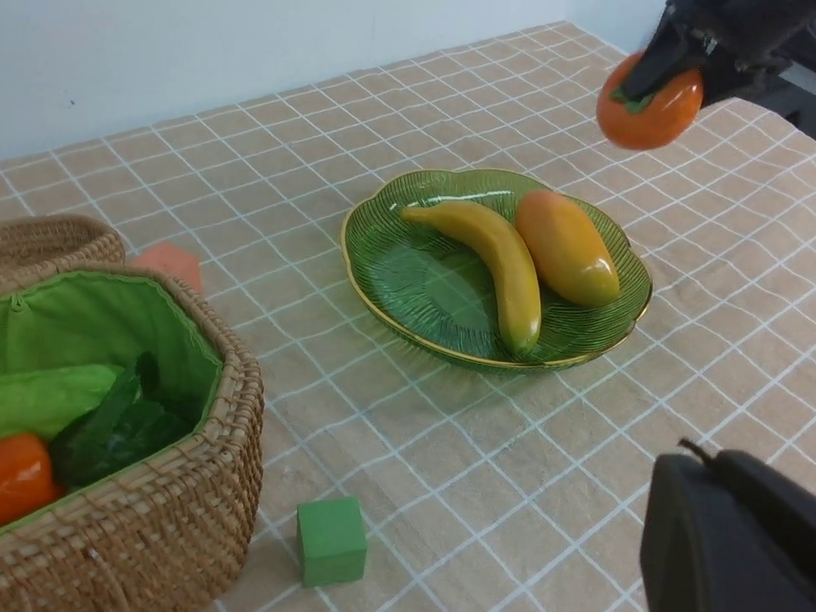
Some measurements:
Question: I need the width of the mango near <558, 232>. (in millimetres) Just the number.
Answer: 59

